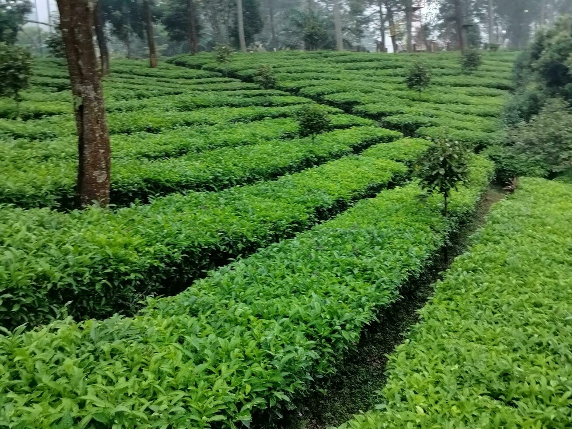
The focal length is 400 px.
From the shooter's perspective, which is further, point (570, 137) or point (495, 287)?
point (570, 137)

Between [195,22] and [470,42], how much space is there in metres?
24.5

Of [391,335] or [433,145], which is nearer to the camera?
[391,335]

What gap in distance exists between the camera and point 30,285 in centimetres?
350

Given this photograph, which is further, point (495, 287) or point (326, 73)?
point (326, 73)

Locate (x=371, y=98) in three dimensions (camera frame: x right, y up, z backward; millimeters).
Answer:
(3839, 5200, -17750)

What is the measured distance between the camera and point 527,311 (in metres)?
3.75

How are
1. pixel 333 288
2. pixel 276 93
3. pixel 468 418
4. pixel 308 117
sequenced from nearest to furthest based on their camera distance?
pixel 468 418 < pixel 333 288 < pixel 308 117 < pixel 276 93

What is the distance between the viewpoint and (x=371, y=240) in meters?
5.46

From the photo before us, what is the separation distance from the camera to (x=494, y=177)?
11.4m

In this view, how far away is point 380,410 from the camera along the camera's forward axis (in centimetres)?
306

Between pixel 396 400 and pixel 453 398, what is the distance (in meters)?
0.39

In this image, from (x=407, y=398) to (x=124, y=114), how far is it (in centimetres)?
1138

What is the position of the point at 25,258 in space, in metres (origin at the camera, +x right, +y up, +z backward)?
(-2.45, -0.41, -3.73)

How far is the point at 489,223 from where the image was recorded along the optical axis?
21.4 ft

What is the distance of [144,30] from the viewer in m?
35.6

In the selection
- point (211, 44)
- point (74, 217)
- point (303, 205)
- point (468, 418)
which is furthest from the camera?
point (211, 44)

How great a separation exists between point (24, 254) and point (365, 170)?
6.87 m

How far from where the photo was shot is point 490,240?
5.79 metres

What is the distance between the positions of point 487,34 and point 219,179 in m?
53.1

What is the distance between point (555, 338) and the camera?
3.27 meters

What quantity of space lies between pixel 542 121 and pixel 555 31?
25.7 ft

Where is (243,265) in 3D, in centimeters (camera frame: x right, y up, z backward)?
(-49, -58, -454)
